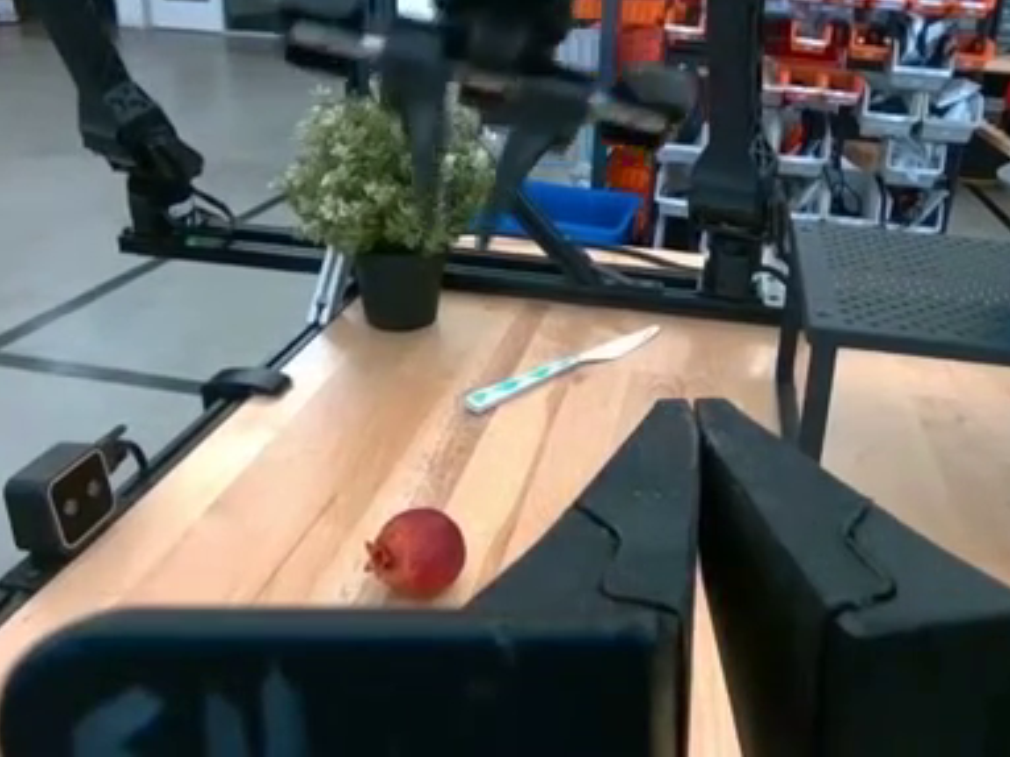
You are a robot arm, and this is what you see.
> I'd like to know the width of the fruit at (417, 549). Reply in plain English.
The width across the fruit at (417, 549) works out to 0.046 meters.
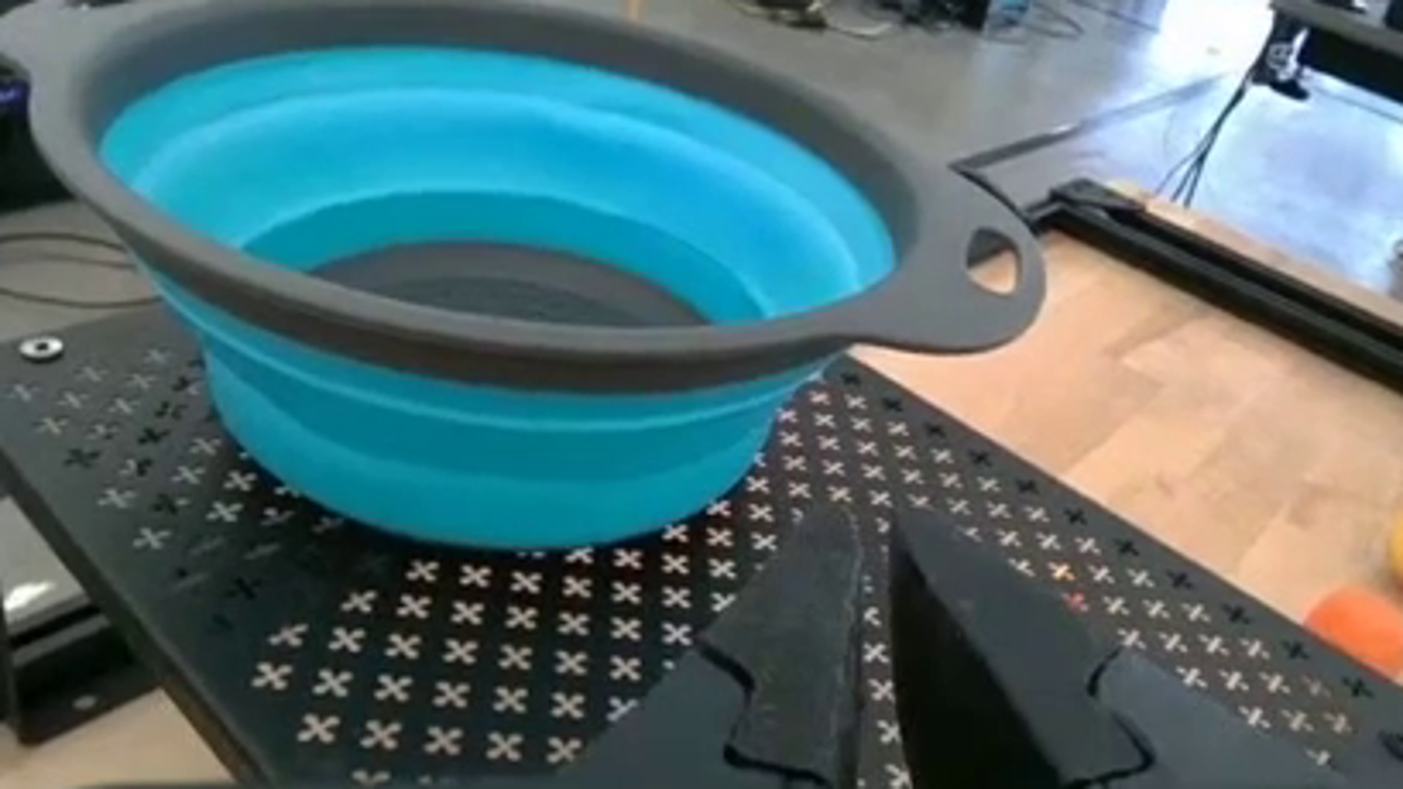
> I'd like to know the width of the blue bowl at (492, 221). Reply in plain English.
The width across the blue bowl at (492, 221) works out to 0.167 meters.
